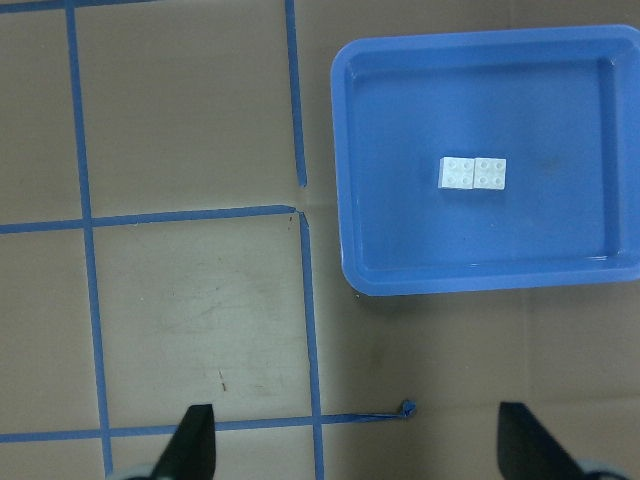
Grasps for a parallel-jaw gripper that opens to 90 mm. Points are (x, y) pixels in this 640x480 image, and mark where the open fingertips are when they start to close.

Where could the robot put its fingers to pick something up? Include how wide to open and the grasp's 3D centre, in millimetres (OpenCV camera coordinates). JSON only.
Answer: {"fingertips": [[468, 198], [469, 150]], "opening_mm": 53, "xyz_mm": [157, -70, 503]}

